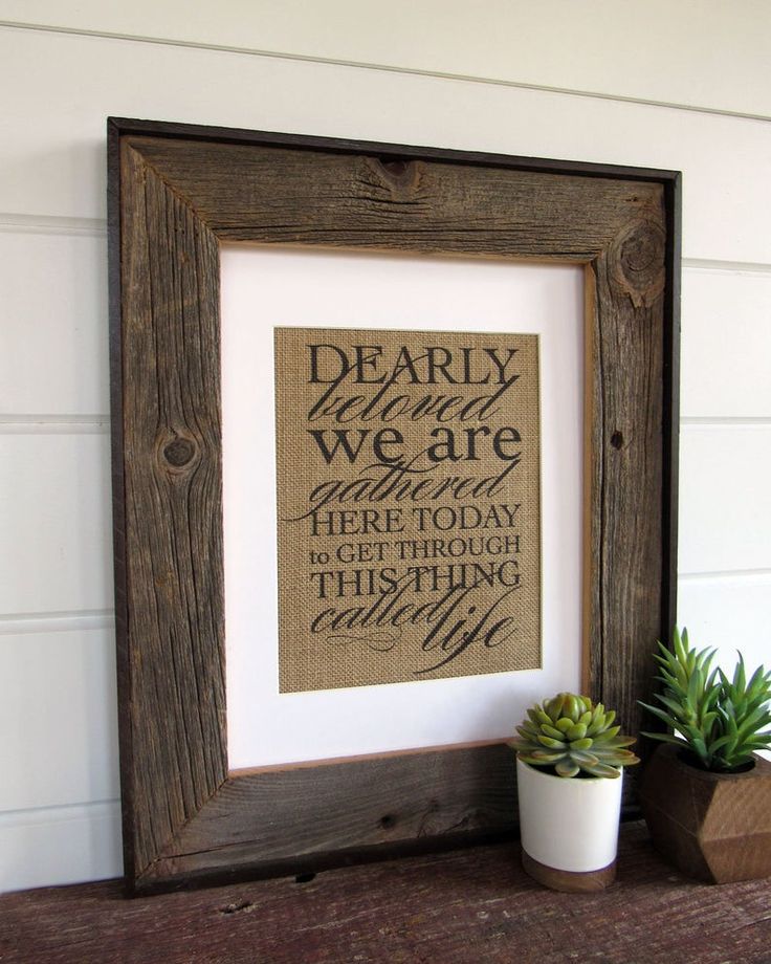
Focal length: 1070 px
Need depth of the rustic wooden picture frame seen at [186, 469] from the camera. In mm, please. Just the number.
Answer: 674
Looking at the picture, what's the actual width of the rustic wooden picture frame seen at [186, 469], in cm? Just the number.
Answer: 37.7
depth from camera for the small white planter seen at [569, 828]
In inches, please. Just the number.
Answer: 26.8
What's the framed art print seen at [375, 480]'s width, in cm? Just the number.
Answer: 38.0
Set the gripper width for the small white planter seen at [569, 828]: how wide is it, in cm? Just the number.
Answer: 6.7
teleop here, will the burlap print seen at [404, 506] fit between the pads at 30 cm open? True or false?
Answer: true
